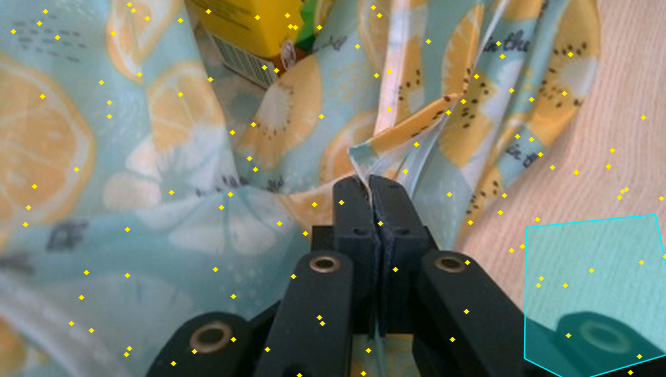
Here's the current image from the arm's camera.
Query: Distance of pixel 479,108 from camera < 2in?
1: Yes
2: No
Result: 2: No
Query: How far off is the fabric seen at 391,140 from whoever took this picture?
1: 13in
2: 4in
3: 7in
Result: 2: 4in
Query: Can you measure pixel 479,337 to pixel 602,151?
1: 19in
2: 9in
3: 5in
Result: 3: 5in
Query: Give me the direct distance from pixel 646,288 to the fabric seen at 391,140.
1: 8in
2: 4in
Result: 2: 4in
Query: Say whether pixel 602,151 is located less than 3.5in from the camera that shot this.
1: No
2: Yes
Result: 1: No
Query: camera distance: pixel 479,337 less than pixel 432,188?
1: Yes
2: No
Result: 1: Yes
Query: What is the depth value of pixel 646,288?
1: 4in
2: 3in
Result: 1: 4in
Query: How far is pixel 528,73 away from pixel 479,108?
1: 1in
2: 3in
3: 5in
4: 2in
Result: 1: 1in
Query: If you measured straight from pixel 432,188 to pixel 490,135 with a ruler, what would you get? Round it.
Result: 1in.
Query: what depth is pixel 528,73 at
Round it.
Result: 4in.
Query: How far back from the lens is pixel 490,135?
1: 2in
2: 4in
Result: 2: 4in
